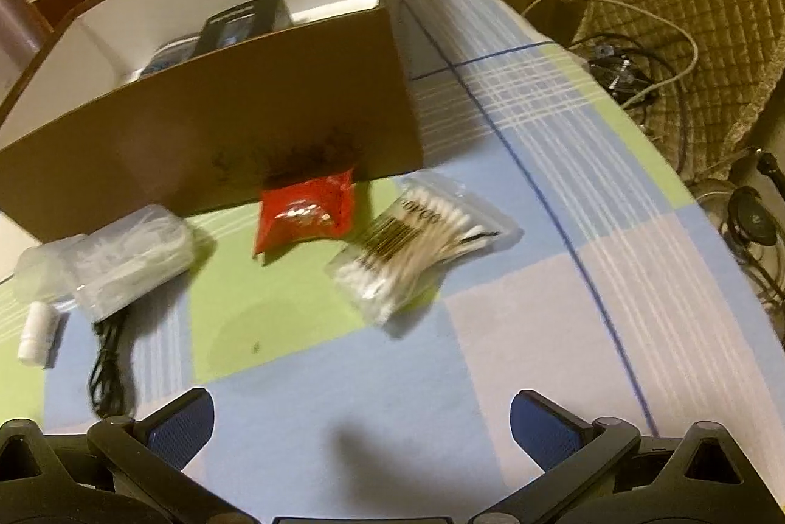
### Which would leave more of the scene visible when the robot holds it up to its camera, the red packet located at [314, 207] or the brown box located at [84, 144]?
The red packet

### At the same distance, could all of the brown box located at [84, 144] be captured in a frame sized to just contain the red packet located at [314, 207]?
No

